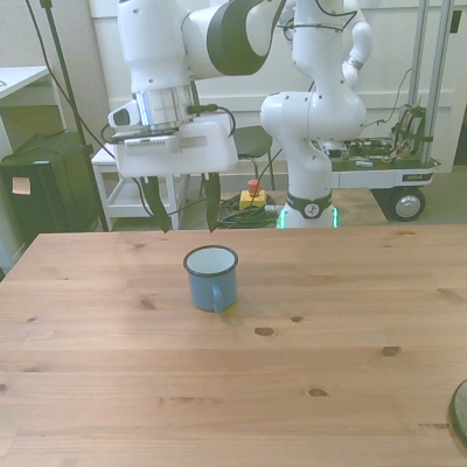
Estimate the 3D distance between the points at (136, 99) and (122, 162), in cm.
11.4
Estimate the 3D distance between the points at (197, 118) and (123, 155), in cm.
14.6
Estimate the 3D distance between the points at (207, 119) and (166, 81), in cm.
7.6
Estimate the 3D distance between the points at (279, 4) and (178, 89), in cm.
21.5
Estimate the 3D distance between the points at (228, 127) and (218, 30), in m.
0.127
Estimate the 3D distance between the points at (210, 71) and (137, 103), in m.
0.121
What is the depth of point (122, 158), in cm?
73.5
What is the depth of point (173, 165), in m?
0.708
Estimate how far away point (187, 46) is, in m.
0.670
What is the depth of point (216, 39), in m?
0.632
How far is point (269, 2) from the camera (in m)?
0.670
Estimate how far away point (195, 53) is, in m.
0.668
